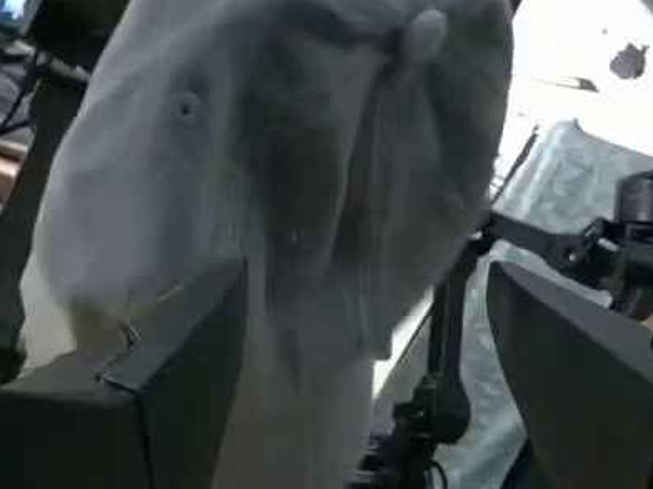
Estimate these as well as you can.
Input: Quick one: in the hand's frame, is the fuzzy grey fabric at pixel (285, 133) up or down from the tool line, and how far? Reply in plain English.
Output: 0.023 m up.
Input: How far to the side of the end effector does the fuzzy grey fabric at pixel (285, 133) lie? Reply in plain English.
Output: Around 0.019 m to the left.
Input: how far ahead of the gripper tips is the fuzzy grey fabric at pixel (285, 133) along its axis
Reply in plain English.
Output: 0.037 m ahead.
